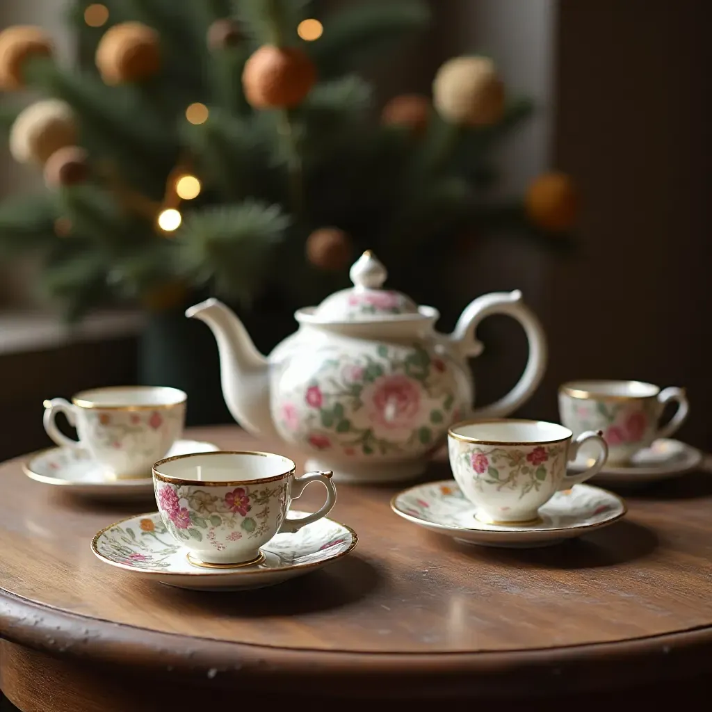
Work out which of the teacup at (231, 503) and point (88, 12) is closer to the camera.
teacup at (231, 503)
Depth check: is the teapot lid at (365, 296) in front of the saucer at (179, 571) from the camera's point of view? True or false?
False
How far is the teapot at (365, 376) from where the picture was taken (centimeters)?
104.5
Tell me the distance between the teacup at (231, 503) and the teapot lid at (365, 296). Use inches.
10.3
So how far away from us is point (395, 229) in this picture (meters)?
1.470
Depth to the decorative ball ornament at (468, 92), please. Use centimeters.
135.5
